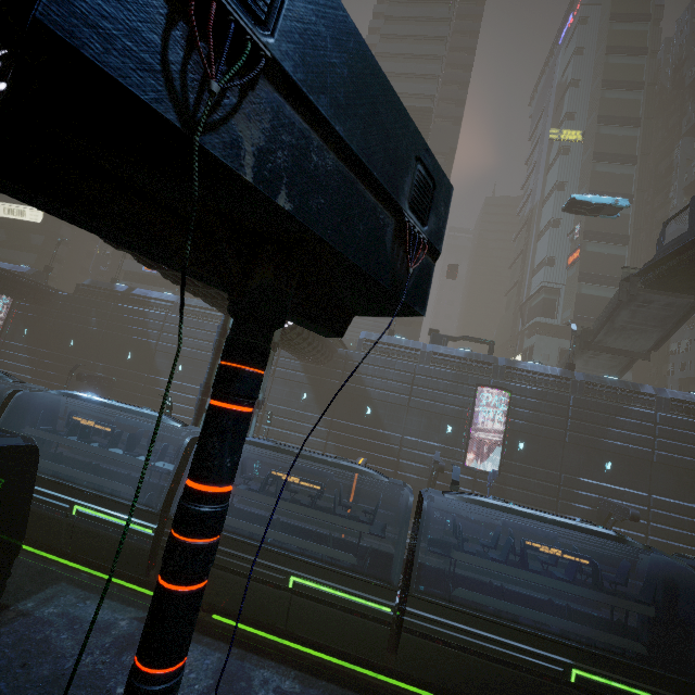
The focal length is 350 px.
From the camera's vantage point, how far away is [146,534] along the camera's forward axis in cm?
1196

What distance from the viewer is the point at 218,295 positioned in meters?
13.3

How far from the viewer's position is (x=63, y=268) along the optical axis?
55.6 metres

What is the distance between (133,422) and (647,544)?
3376cm

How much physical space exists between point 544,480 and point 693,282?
16741 mm

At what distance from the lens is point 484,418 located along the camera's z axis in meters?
27.8

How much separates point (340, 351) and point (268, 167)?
28.7 meters

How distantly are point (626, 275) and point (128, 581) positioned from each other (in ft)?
116

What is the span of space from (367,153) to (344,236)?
0.55 meters

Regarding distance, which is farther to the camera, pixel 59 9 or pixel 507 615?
pixel 507 615

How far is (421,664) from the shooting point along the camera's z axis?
1025cm

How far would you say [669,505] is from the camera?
2477 centimetres

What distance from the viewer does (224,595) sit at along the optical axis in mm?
11383

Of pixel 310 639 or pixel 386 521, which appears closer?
pixel 310 639

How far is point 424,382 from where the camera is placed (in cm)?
2880

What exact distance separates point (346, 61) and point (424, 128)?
51.1 metres

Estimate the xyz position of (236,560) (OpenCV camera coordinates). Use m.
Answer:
(-3.66, 7.01, 11.42)

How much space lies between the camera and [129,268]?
152 ft

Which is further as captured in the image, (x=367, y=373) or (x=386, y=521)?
(x=367, y=373)

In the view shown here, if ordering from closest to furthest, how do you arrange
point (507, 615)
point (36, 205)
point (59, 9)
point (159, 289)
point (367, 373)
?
point (59, 9) → point (36, 205) → point (507, 615) → point (367, 373) → point (159, 289)

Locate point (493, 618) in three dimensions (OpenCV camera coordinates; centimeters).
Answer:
(425, 788, 1011)

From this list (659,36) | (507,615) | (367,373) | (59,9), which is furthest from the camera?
(659,36)

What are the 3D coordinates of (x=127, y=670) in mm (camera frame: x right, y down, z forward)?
(-6022, 8847, 9516)
